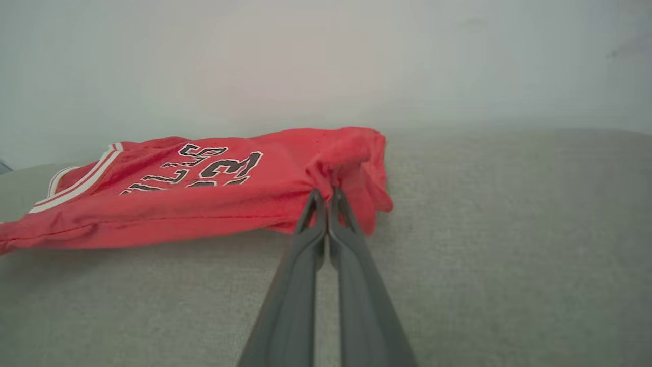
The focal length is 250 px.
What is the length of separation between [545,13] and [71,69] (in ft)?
2.416

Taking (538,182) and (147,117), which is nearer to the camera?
(538,182)

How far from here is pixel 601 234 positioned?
0.179 meters

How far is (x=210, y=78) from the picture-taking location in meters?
0.408

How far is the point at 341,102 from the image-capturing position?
415 millimetres

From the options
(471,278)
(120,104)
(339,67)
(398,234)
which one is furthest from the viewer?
(120,104)

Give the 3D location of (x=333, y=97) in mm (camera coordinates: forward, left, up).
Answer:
(410, -15, 137)

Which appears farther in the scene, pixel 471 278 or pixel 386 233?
pixel 386 233

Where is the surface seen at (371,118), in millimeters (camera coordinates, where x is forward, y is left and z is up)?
(429, -81, 108)

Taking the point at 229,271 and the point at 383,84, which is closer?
the point at 229,271

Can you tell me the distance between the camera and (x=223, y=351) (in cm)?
15.9

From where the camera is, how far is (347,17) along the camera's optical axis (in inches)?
12.78

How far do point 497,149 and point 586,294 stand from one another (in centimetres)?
15.7

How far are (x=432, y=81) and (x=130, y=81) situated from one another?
1.665 ft

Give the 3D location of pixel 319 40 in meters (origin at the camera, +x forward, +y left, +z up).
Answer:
(0.350, 0.008, 0.197)

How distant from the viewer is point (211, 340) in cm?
16.5

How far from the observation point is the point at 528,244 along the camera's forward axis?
18.2cm

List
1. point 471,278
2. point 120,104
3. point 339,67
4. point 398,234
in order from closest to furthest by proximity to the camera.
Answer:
point 471,278 → point 398,234 → point 339,67 → point 120,104

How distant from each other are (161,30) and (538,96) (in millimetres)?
575

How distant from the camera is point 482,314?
154 mm

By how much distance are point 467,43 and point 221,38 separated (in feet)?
1.132

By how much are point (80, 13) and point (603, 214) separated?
674 mm

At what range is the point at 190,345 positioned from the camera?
16.4 centimetres
